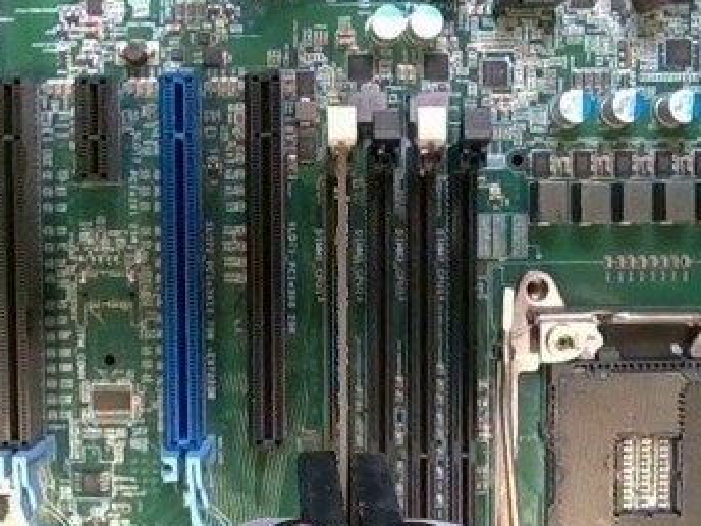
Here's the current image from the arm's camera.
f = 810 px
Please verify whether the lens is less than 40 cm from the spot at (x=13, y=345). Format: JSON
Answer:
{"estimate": true}
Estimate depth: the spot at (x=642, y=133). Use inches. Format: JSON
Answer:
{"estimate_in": 8.1}
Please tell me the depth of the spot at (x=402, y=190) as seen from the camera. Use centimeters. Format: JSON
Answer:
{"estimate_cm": 19.9}
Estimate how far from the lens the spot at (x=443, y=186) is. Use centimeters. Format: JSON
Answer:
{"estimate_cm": 20.0}
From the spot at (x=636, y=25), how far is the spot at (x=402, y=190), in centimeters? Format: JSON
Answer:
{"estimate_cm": 7.1}
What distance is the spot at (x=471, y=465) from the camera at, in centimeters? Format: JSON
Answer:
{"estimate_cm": 20.3}
